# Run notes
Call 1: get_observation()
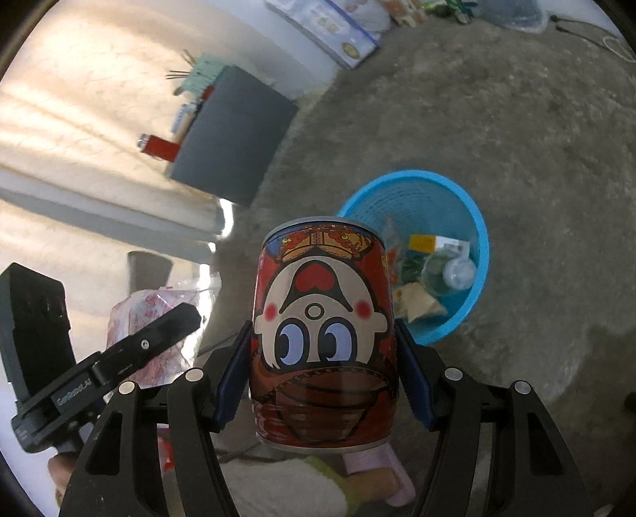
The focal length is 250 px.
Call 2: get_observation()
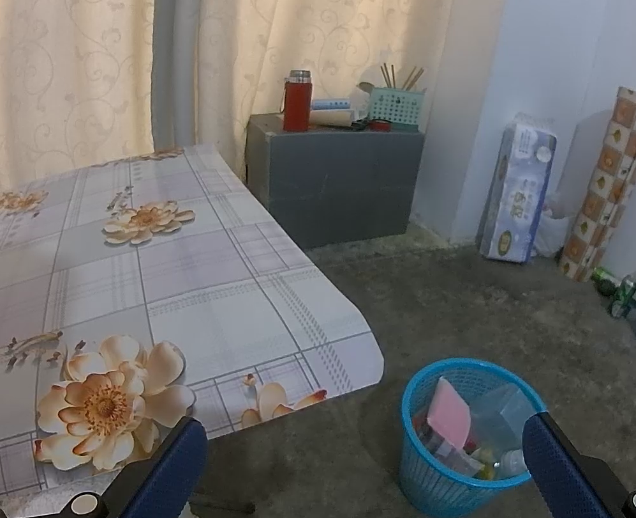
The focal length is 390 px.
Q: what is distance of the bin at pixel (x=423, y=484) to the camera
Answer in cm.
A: Maybe 49.2 cm.
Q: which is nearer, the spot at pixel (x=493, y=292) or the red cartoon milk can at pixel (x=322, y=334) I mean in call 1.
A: The red cartoon milk can at pixel (x=322, y=334) is the nearer one.
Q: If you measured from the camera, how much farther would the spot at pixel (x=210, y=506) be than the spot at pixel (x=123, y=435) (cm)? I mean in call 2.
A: Estimated 34.3 cm.
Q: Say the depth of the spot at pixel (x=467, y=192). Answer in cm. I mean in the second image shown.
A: The spot at pixel (x=467, y=192) sits about 128.2 cm away.
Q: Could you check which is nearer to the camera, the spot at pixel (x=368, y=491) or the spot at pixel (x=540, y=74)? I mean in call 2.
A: The spot at pixel (x=368, y=491) is closer.
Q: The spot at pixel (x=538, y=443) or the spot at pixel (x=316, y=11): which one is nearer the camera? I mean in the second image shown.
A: The spot at pixel (x=538, y=443), by the look of it.
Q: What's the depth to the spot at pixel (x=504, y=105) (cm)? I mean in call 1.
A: I'd estimate 39.8 cm.
